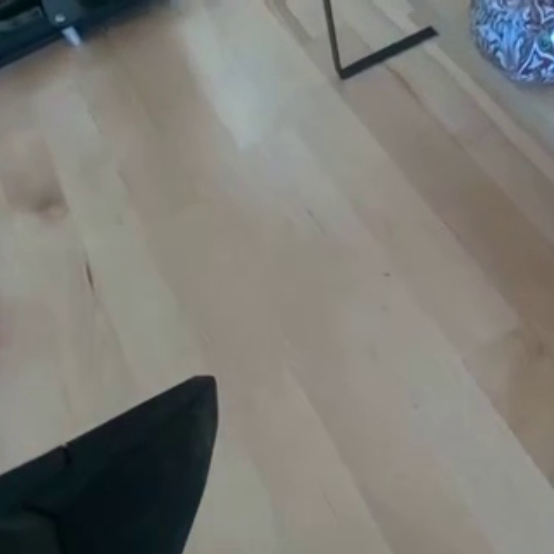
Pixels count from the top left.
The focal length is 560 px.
With 5.7 centimetres more along my pointing direction, would I still be short of the purple squat holder @ (547, 35)? (Y/N)
Y
Find the gripper displacement, left-right and up-down in the camera view, that aligns it with the purple squat holder @ (547, 35). A rough figure will do. Don't use digits.
right by seven centimetres, up by eight centimetres
